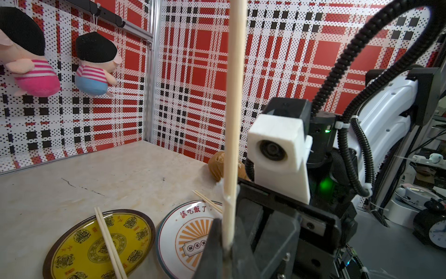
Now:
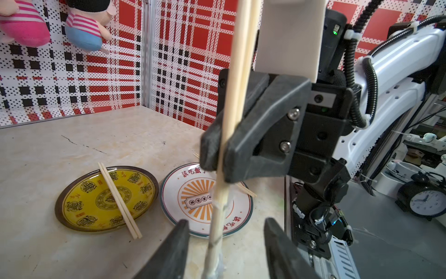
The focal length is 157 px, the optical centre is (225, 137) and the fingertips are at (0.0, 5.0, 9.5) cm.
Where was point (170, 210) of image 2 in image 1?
[167, 261]
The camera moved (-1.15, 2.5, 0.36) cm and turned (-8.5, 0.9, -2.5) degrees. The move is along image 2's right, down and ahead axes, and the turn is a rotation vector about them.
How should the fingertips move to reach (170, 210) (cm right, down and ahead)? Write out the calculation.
Same point in image 1: (167, 261)
Lens distortion: small, but non-square pixels can throw off triangulation
Depth ≈ 28.6 cm
Right of the camera ≈ -10.0 cm
Down from the camera ≈ 12.5 cm
From the fingertips = (right, down, depth) - fingertips = (-10.0, 12.5, 28.6) - (0.0, 5.0, 9.5) = (-10.0, 7.5, 19.1) cm
Between the fingers? no
